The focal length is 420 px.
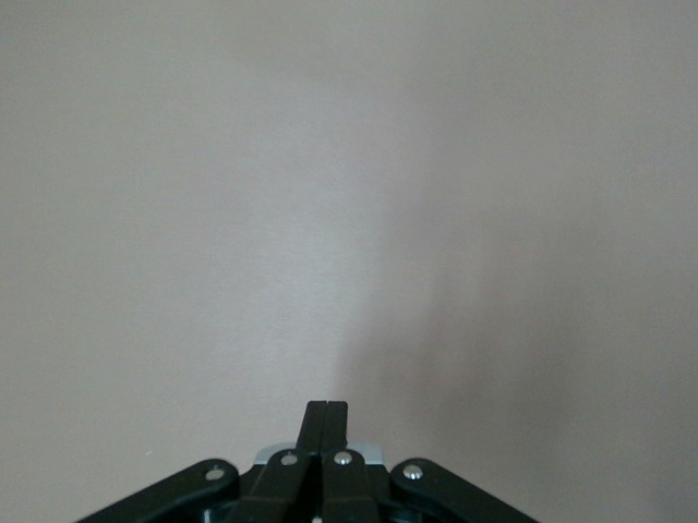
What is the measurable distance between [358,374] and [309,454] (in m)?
0.141

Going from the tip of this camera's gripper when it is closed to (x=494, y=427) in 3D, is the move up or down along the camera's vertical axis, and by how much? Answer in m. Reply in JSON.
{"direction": "down", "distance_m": 0.035}

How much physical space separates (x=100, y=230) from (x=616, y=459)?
35.4 cm

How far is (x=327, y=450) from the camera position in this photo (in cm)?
12.4

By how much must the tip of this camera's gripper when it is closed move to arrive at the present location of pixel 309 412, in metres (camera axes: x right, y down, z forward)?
(-0.005, -0.009, -0.012)

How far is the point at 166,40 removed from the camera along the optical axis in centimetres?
28.8

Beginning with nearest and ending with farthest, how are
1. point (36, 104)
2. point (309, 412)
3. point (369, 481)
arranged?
point (369, 481) → point (309, 412) → point (36, 104)

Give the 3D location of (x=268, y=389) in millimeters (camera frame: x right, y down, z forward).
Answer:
(-52, 77, 265)

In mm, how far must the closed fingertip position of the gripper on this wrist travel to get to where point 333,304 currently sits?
109

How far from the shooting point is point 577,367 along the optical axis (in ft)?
0.829

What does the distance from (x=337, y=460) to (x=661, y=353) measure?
0.230 meters

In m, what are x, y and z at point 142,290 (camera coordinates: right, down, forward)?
(-0.138, 0.016, 0.276)

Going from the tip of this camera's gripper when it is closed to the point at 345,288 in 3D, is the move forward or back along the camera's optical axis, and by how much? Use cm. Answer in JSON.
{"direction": "forward", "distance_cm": 10.2}

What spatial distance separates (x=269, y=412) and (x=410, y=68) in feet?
0.782

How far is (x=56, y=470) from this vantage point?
27.1 cm

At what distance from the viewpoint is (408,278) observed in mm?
264

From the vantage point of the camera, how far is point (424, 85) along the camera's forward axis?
0.272 metres

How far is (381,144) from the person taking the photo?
0.272 m

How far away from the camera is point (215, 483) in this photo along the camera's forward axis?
10.6cm

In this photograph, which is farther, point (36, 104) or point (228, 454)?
point (36, 104)

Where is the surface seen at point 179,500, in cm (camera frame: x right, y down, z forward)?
(-4.1, 5.5, 9.9)

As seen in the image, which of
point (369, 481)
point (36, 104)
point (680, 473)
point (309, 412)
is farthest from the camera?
point (36, 104)

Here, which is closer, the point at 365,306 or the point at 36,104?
the point at 365,306

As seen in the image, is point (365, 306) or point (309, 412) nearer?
point (309, 412)

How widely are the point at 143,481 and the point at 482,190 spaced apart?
11.14 inches

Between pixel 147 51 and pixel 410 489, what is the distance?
315 mm

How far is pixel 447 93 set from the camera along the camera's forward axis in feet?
0.888
